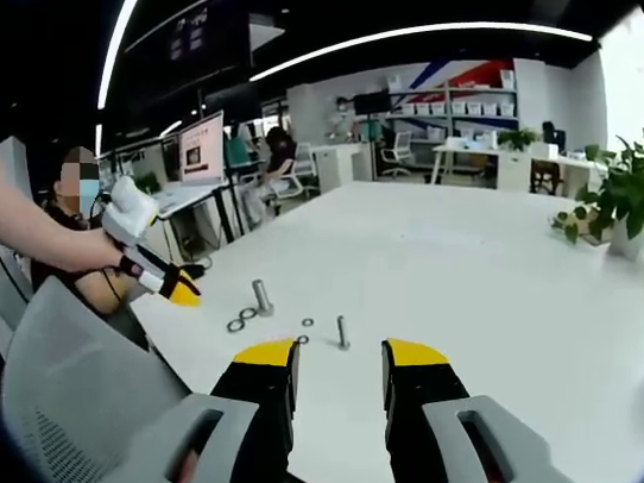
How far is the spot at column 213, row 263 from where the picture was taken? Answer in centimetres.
Around 65.9 cm.

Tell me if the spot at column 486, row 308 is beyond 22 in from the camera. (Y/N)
N.

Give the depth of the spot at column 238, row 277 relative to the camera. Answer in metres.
Somewhere near 0.576 m.

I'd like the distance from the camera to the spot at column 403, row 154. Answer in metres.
4.399 m, roughly.

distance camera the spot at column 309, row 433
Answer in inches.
8.8 in, roughly.

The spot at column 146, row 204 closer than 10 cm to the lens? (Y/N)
N.

